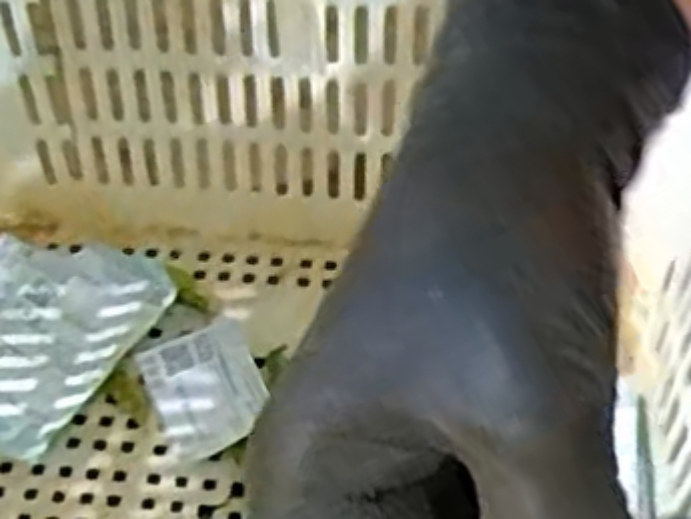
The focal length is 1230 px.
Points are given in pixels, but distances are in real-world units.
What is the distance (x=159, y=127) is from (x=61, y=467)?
7.12 inches

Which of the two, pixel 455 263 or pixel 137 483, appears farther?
pixel 137 483

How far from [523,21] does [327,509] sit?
0.333ft

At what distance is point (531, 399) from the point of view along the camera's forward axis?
0.627 ft

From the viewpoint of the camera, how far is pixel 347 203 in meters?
0.644

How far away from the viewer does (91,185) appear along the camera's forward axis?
66.0 cm

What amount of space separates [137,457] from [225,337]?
72 millimetres

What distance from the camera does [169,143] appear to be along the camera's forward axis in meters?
0.634

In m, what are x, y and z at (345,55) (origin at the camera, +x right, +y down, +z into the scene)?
(0.000, -0.096, 0.581)

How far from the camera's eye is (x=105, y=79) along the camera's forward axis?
609 millimetres

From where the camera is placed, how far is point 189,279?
63.6 cm

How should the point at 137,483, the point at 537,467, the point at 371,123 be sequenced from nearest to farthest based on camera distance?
1. the point at 537,467
2. the point at 137,483
3. the point at 371,123

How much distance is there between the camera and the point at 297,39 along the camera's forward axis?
57.3 centimetres

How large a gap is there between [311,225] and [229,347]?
0.093 m

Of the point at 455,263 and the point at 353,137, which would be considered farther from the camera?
the point at 353,137

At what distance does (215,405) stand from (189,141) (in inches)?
5.51

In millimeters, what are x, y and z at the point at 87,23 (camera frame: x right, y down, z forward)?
(-123, -113, 584)

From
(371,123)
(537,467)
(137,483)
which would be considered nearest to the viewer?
(537,467)

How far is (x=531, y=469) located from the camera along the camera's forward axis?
0.184m

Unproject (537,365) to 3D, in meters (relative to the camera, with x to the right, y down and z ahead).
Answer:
(0.030, 0.017, 0.194)

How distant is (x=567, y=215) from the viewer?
213 millimetres

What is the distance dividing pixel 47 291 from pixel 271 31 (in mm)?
172

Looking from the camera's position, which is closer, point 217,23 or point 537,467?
point 537,467
